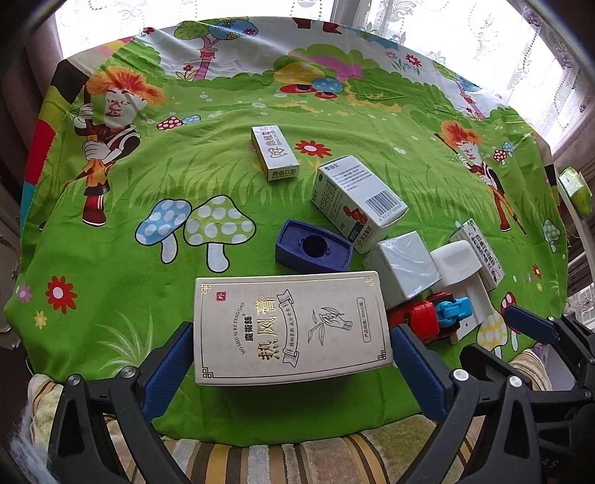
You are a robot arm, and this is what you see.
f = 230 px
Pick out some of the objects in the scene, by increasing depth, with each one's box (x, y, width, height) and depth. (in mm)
blue plastic object: [390, 325, 58, 96]; 66 mm
blue plastic object: [141, 324, 53, 98]; 66 mm
blue plastic object: [435, 297, 38, 31]; 126 mm
red toy truck: [388, 292, 84, 52]; 132 mm
small white box: [362, 231, 79, 79]; 142 mm
blue plastic object: [275, 219, 78, 55]; 150 mm
small white box: [311, 155, 97, 99]; 151 mm
small white box: [431, 240, 62, 103]; 159 mm
small white box: [449, 219, 55, 73]; 163 mm
small white box: [251, 125, 49, 56]; 196 mm

